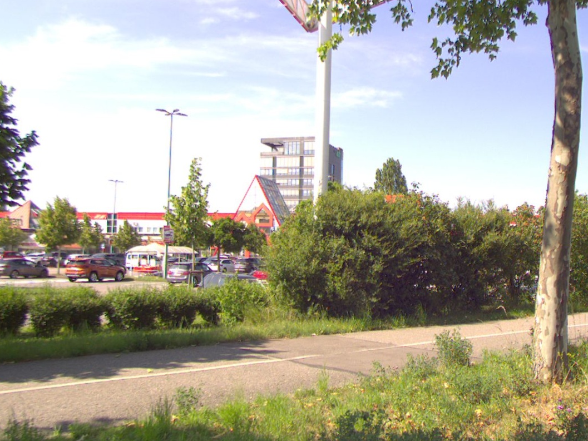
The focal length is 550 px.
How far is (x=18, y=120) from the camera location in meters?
11.1

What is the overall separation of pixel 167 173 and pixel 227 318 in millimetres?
32565

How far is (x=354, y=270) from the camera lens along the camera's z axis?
12.1 meters

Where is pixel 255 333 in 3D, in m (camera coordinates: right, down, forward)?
(-0.69, 2.00, 10.21)

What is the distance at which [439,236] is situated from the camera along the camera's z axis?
47.4 feet

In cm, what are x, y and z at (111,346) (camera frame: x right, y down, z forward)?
(-276, 188, 876)

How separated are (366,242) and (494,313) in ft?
15.9

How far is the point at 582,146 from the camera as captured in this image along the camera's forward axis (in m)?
5.24

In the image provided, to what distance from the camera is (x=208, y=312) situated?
1591 cm

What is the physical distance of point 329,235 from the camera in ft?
42.4

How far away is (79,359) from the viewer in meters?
8.09

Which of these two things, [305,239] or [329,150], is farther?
[329,150]

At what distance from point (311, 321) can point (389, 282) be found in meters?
2.91

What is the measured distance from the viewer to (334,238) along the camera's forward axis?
1230 centimetres

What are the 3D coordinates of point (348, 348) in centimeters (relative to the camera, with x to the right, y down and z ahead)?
(90, 203, 891)

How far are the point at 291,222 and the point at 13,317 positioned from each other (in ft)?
22.0

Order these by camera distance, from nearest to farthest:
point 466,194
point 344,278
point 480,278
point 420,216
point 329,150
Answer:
point 344,278 → point 420,216 → point 480,278 → point 466,194 → point 329,150

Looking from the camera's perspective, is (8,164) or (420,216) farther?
(420,216)

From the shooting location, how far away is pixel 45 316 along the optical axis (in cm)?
1345

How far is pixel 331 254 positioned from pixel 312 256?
477 mm

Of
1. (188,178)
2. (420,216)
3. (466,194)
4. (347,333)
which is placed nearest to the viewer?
(347,333)

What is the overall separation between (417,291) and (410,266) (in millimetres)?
824

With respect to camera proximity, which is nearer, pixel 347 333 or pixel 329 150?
pixel 347 333
